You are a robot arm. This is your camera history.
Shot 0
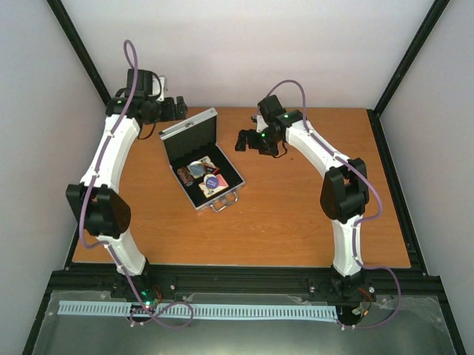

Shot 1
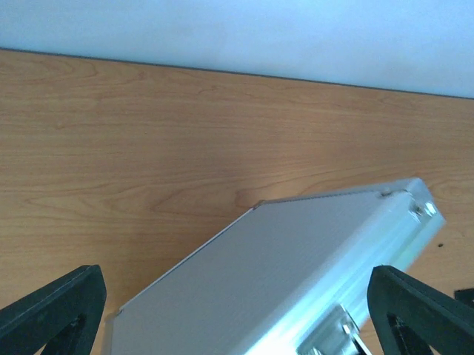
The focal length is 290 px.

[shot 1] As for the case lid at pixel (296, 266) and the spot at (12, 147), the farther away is the spot at (12, 147).
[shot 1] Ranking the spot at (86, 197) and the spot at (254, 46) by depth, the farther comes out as the spot at (254, 46).
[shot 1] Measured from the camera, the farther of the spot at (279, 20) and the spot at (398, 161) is the spot at (398, 161).
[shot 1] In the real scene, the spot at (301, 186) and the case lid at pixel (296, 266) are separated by 28 cm, point to point.
